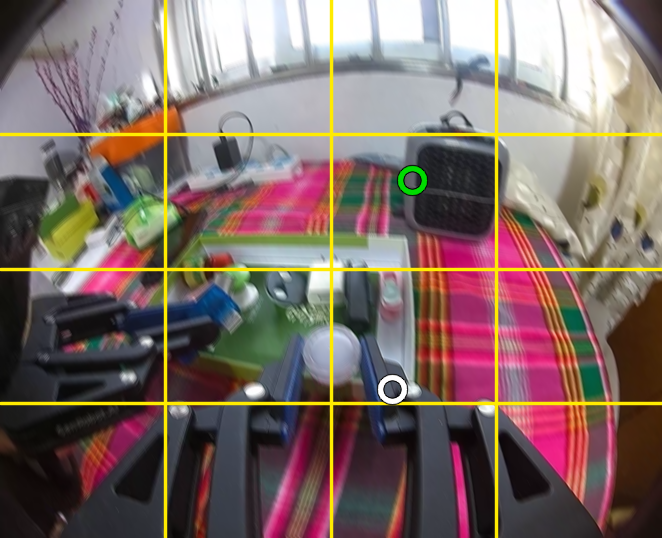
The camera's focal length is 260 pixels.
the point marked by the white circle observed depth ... 0.078 meters
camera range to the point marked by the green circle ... 0.246 meters
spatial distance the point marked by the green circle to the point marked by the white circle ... 0.229 meters
